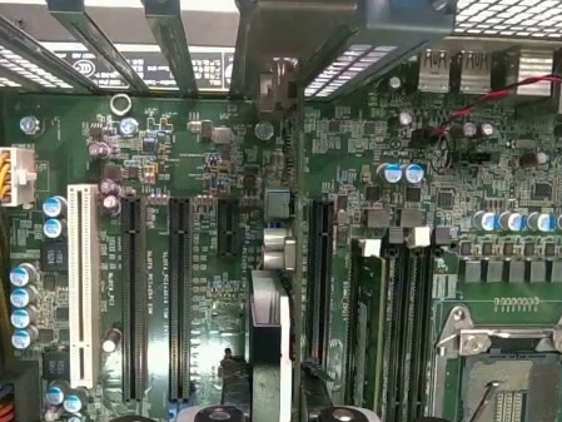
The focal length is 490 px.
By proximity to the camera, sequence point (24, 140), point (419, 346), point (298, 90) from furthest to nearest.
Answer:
point (419, 346)
point (24, 140)
point (298, 90)

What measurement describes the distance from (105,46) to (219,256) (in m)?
0.107

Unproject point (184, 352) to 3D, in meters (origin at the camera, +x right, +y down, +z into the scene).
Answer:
(-0.043, 0.063, 0.217)

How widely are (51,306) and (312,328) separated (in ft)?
0.379

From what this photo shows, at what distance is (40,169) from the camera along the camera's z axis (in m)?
0.204

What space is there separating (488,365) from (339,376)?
0.071 meters

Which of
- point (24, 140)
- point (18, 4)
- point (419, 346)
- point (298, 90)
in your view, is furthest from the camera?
point (419, 346)

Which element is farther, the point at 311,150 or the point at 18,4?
the point at 311,150

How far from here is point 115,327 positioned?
0.693ft

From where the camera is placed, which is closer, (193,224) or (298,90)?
(298,90)

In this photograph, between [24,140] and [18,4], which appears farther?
[24,140]

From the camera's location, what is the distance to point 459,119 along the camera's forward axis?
0.224 m

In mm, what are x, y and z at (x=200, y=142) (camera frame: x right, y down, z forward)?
(-35, -30, 213)

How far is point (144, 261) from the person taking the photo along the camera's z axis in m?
0.212

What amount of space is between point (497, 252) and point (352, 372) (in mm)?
87

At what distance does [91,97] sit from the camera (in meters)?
0.206

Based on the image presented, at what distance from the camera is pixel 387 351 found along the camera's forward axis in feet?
0.747

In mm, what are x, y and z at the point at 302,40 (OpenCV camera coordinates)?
(5, -44, 130)

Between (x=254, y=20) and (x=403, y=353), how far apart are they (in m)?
0.171

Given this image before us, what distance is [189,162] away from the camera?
0.698 feet

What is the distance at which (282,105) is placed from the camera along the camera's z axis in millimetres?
197

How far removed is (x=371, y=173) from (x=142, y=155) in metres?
0.101

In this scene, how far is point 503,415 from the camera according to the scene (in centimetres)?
23.8
